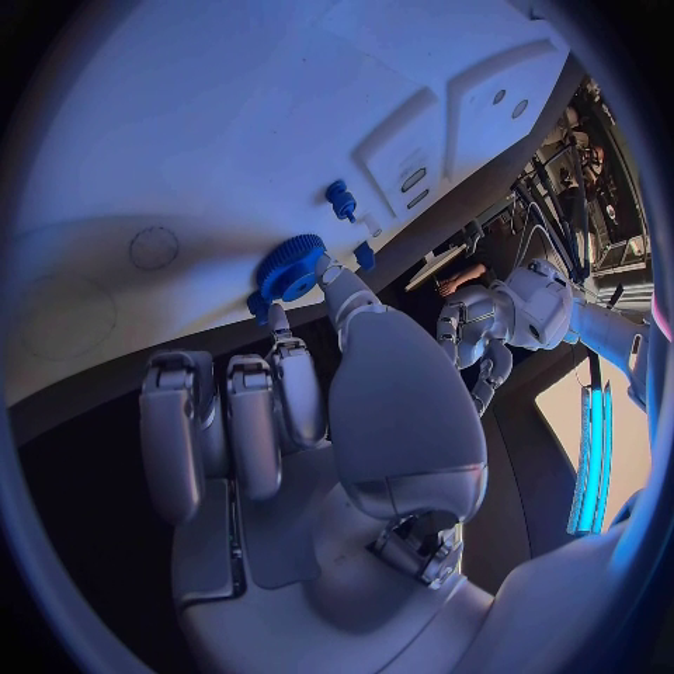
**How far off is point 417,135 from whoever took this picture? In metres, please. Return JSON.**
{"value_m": 0.080}

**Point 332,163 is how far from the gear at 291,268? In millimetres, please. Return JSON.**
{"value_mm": 67}

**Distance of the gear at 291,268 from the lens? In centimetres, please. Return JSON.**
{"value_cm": 13.4}

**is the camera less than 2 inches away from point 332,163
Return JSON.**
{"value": false}

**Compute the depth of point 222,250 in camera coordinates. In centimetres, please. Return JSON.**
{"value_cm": 9.2}

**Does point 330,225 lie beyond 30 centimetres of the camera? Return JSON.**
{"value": false}

